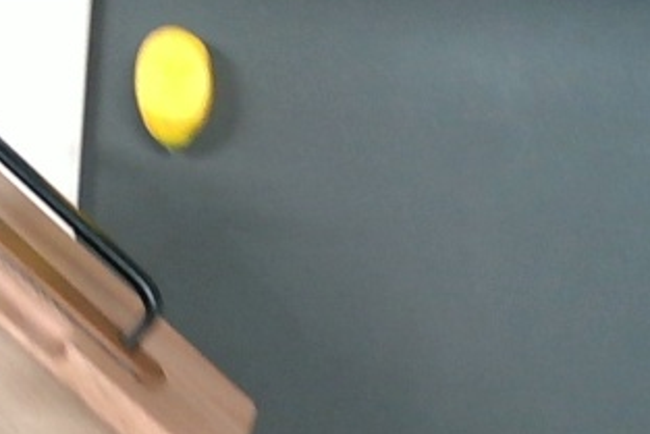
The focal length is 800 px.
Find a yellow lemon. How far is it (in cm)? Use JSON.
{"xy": [173, 63], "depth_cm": 57.9}
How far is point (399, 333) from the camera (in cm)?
63.9
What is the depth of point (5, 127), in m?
0.623
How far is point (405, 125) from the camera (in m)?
0.616
